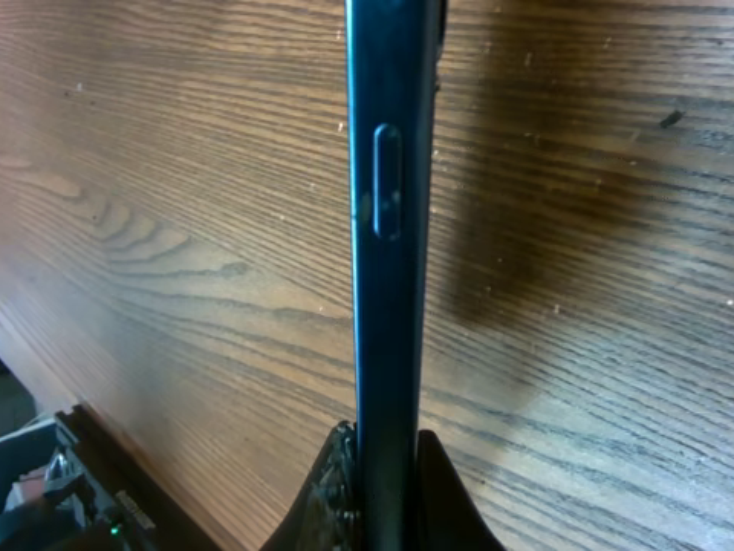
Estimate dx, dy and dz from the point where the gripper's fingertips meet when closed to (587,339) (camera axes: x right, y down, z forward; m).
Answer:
(0.056, -0.017, 0.041)

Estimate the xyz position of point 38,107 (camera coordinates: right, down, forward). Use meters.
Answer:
(-0.235, -0.120, 0.370)

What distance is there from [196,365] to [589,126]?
9.70 inches

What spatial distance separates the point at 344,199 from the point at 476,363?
0.076 m

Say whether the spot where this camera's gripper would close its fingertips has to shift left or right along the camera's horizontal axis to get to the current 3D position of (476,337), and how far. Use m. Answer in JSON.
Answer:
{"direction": "right", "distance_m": 0.029}

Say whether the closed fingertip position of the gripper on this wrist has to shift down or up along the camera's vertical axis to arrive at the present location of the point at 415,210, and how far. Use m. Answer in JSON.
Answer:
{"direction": "up", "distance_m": 0.042}

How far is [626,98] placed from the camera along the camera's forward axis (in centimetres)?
11.6

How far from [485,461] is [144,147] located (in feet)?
0.780

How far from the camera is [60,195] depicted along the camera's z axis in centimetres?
37.8

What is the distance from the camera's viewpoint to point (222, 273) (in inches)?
9.98

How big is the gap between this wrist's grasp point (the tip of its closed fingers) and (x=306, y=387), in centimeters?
13.8

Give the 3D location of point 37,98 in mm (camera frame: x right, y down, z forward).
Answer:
(-235, -127, 369)

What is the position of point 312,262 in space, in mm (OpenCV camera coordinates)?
(-22, -5, 206)

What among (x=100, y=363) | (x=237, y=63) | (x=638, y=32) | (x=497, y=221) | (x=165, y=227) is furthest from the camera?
(x=100, y=363)

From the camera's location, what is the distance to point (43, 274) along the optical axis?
445 mm

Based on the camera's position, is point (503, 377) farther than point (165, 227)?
No

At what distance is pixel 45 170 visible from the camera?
388 millimetres

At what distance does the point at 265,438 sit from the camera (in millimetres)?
260

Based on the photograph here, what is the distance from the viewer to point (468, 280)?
0.518 ft

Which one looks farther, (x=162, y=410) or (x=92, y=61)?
(x=162, y=410)

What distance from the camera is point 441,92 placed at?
0.150 metres

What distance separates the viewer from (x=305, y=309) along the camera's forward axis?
216mm

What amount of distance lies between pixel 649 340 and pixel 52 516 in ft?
1.463

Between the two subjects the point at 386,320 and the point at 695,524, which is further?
the point at 695,524

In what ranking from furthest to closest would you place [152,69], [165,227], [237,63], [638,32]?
[165,227] > [152,69] > [237,63] > [638,32]

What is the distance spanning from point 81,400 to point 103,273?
16.0 cm

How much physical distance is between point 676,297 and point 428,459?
0.272 feet
